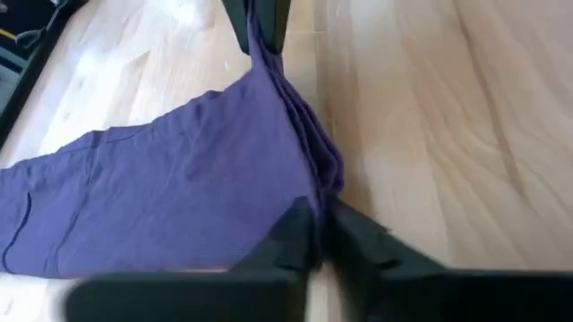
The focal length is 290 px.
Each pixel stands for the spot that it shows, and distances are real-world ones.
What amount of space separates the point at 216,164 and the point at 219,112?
1.48 inches

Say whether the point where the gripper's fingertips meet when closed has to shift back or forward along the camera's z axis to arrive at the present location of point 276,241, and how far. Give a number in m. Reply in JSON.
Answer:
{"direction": "back", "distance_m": 0.040}

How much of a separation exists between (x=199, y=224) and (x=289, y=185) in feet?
0.203

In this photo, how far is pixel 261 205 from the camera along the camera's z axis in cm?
15.0

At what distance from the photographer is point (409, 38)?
5.95 inches

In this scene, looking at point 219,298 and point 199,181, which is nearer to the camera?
point 219,298

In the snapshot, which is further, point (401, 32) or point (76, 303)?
point (401, 32)

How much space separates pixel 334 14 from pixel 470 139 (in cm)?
12.1

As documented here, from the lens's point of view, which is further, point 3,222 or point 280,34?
point 3,222

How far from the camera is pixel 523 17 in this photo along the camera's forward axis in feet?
0.414

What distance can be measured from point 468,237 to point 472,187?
19 mm

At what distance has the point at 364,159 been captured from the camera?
0.136 metres

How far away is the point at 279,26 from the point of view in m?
0.128

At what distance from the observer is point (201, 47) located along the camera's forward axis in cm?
25.6

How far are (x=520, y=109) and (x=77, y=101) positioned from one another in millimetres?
436

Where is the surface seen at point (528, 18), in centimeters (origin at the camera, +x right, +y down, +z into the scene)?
(10.4, -6.3, 12.5)

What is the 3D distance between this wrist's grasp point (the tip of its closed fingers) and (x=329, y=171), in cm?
2.5

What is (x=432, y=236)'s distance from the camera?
0.110 metres

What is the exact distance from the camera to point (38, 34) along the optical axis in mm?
552

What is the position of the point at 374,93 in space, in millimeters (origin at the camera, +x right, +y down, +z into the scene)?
(44, -36, 148)

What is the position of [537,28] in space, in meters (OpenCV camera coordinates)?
(0.105, -0.057, 0.121)

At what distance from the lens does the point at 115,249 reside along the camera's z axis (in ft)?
0.629

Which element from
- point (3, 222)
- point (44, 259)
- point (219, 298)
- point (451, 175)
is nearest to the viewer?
point (219, 298)

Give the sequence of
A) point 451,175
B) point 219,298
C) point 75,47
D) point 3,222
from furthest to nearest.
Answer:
point 75,47, point 3,222, point 451,175, point 219,298

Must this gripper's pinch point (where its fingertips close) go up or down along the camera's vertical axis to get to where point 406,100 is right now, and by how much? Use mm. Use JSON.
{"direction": "up", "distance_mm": 49}

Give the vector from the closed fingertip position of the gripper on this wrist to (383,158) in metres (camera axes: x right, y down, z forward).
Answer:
(0.033, -0.021, 0.022)
